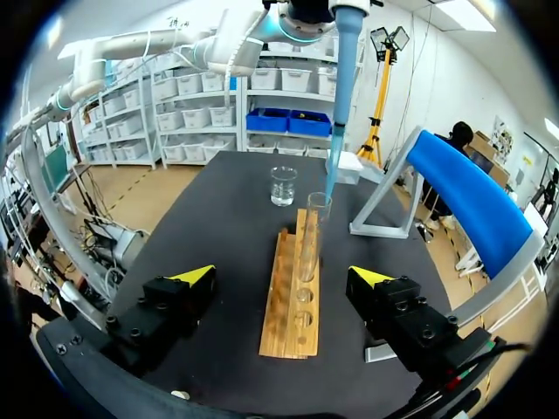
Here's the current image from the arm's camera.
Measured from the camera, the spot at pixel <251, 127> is 68.6 in away.
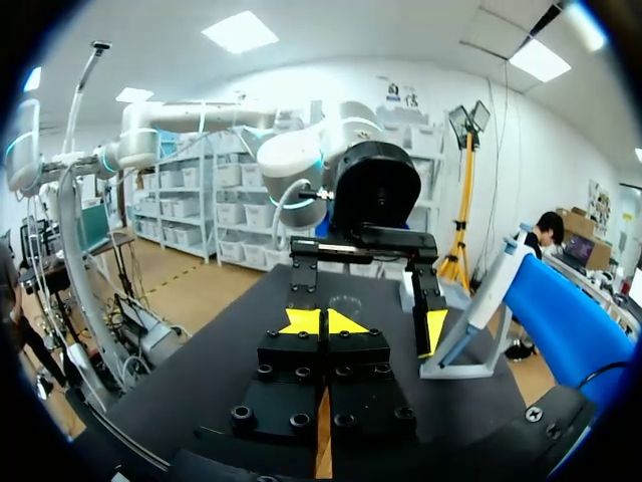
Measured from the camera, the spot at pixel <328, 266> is 80.6 in away.
